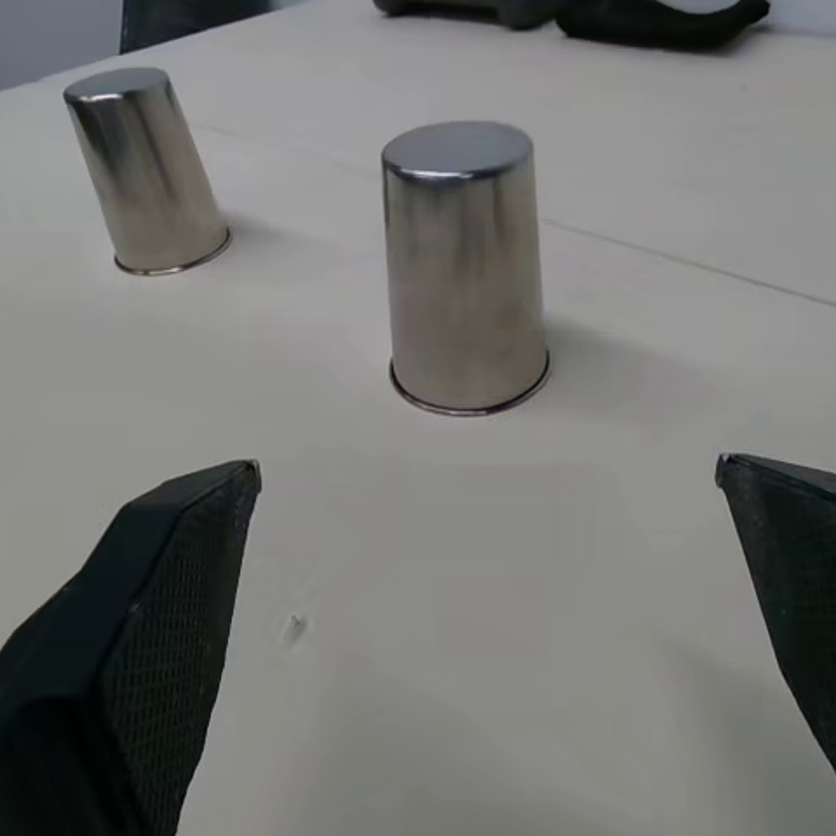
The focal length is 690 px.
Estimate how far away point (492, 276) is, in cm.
20.6
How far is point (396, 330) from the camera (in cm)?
23.5
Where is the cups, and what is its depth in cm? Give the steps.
Location: (467, 272)
Opposite edges: (387, 271), (538, 264)
Size in pixels = sqrt((538 - 387)^2 + (271 - 264)^2) = 151 px
Real size: about 4.8 cm
Depth = focal length * real size / size in pixels = 690 * 4.8 / 151 = 21.9 cm
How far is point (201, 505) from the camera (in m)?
0.08
